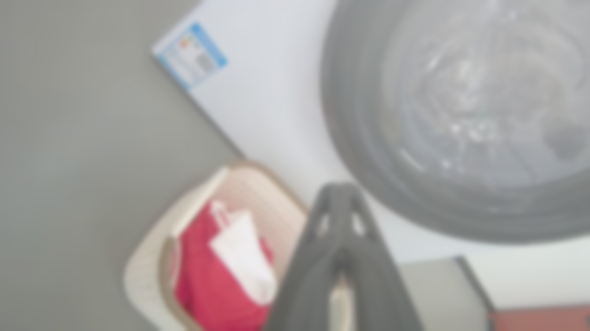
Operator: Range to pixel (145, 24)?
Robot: 575 millimeters.
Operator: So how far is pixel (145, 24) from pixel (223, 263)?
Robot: 419 millimeters.
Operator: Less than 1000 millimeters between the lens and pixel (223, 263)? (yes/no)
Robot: Yes.
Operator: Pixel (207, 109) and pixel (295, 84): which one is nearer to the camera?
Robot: Pixel (295, 84).
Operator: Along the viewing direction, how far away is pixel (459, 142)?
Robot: 464 millimeters.
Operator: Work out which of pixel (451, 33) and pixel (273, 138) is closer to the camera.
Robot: Pixel (451, 33).
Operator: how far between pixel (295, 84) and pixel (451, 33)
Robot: 226 millimeters.
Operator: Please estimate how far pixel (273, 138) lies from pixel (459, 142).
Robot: 305 millimeters.
